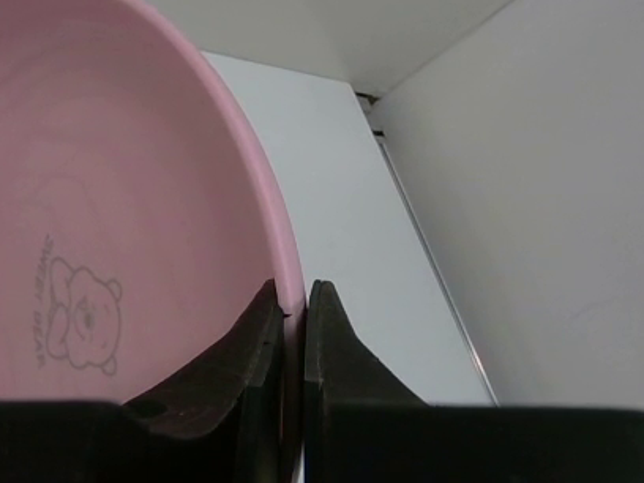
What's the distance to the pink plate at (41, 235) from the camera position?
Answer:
7.7 inches
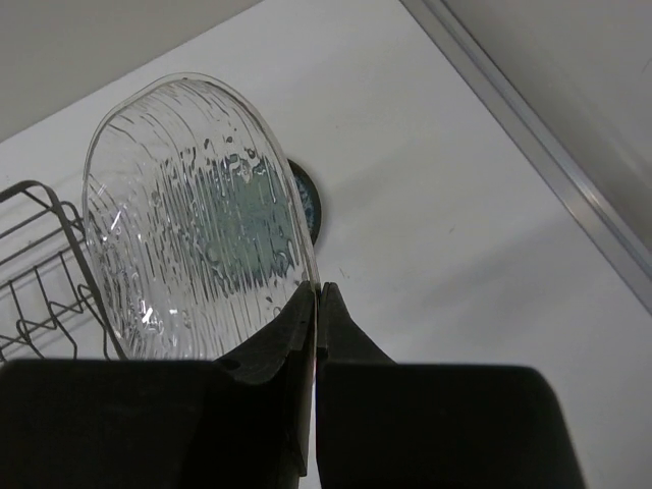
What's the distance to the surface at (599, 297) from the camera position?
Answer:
15.2 inches
